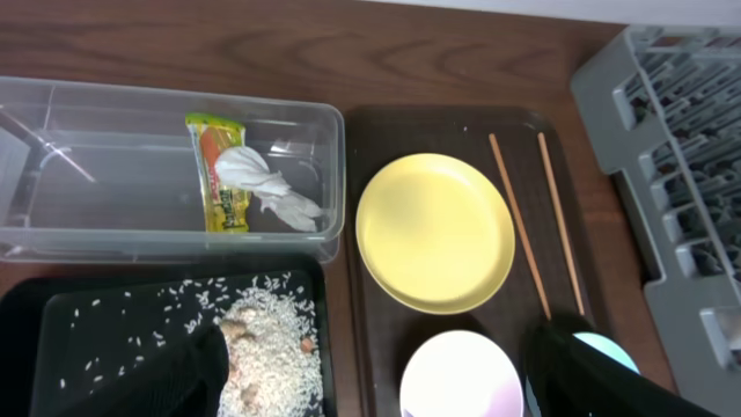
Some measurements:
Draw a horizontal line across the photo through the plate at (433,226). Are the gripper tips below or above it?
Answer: Below
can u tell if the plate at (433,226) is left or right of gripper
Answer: Right
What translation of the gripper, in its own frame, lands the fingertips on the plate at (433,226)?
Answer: 7.0 cm to the right, 13.8 cm down, 31.3 cm forward
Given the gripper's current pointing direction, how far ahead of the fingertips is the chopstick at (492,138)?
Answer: 41.1 cm
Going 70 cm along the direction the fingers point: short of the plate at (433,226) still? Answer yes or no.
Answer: No
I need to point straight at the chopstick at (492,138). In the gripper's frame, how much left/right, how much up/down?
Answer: 15.6 cm to the right, 6.1 cm down
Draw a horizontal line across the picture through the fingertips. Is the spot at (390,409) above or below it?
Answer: Below
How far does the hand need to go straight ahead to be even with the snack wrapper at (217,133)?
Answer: 28.3 cm
